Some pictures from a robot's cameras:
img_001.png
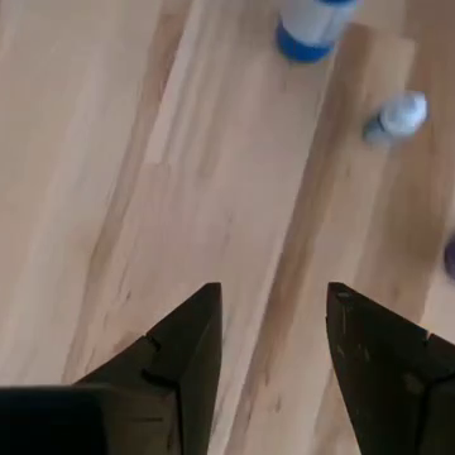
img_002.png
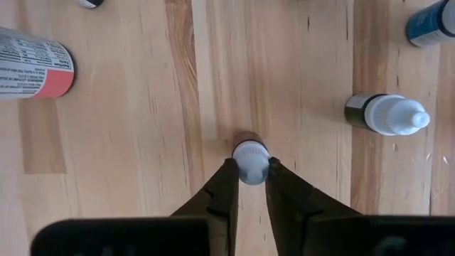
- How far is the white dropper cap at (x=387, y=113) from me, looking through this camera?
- 3.7 inches
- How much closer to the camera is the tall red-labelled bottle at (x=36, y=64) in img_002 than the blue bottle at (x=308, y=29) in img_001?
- 3.3 inches
